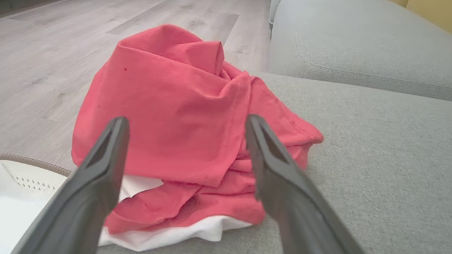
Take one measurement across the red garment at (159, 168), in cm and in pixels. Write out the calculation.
True span ≈ 19.7 cm
Edge pixels: (109, 231), (239, 70)
Apparent span = √((239 − 109)² + (231 − 70)²) = 207 px
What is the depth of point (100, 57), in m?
1.495
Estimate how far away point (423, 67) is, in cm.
64.9
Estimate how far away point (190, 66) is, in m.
0.264
